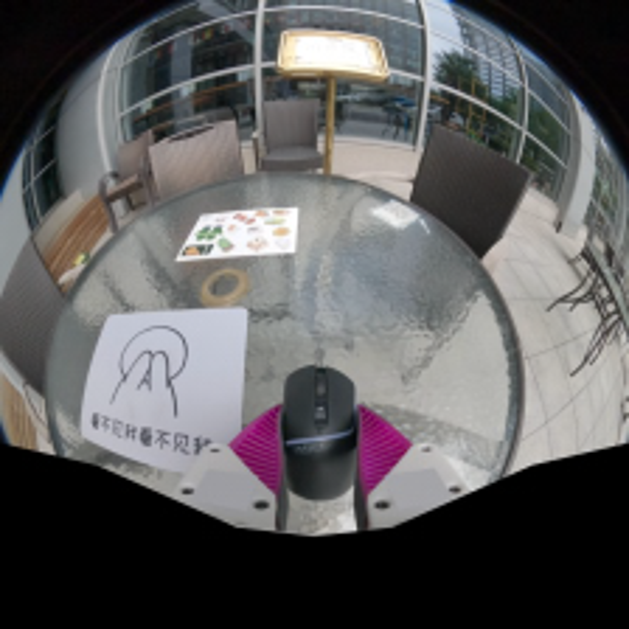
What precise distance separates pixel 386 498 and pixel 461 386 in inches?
9.43

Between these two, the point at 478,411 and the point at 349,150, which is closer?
the point at 478,411

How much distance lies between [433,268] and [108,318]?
0.561m

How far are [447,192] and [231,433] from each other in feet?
3.717

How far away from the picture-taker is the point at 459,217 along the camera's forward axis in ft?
2.844

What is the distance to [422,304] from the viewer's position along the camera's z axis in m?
0.323

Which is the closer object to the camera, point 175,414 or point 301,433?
point 301,433

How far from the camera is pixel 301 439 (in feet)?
0.387

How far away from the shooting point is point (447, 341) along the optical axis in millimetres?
286

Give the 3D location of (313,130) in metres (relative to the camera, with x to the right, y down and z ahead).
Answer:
(-0.019, -1.745, 1.858)

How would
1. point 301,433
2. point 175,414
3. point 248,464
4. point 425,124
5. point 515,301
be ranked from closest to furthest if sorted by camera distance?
point 248,464 < point 301,433 < point 175,414 < point 515,301 < point 425,124

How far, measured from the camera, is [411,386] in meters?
0.251

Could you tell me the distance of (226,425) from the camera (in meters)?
0.221

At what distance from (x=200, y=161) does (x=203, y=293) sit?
1.095 metres

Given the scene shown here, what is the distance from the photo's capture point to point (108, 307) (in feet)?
1.046

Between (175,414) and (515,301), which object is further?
(515,301)

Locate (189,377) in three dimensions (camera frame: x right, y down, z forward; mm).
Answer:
(-145, 74, 252)

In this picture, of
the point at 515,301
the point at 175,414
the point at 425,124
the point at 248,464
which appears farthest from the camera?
the point at 425,124

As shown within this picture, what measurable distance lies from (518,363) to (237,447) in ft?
1.188

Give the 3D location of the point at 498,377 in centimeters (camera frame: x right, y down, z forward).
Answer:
(24.4, 8.5, 24.9)

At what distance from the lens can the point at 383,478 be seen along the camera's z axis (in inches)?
3.01

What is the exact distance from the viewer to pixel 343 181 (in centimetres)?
56.7

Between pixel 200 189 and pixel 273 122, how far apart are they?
186.5 cm
